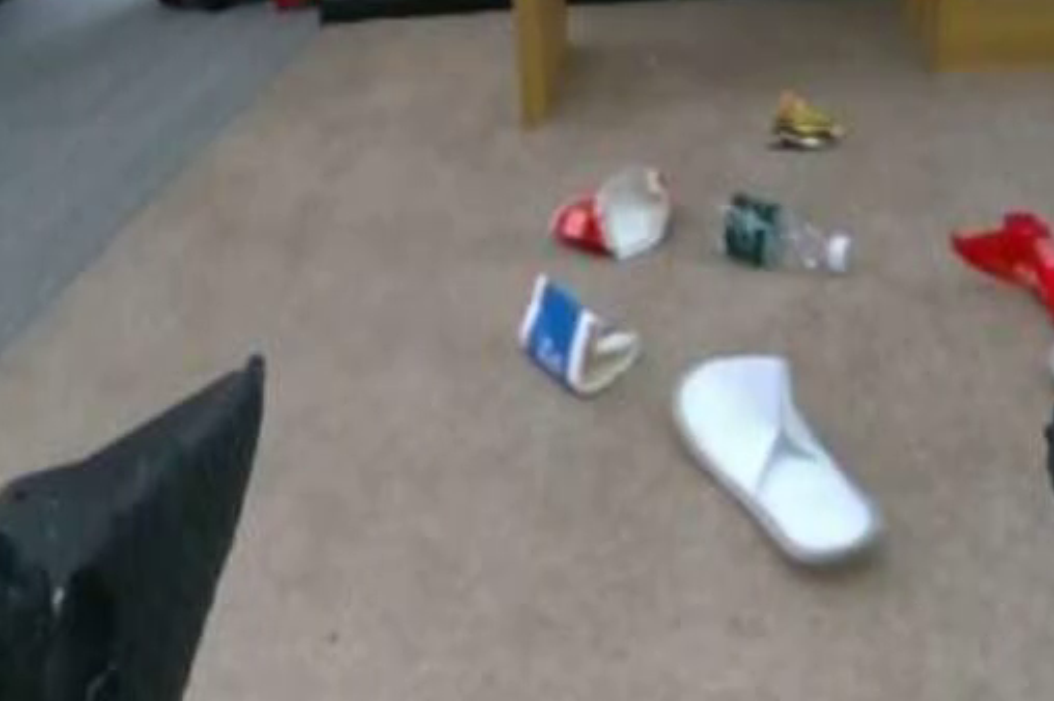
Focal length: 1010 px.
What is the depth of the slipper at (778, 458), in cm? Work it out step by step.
Physical span ≈ 8.8 cm
Edge pixels: (728, 490), (815, 437)
Apparent span = sqrt((815 - 728)^2 + (490 - 437)^2) = 102 px
Distance from the camera = focal length * physical span / apparent span = 1010 * 8.8 / 102 = 87.1 cm
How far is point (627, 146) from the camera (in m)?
1.50
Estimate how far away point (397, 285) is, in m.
1.23
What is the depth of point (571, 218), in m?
1.25
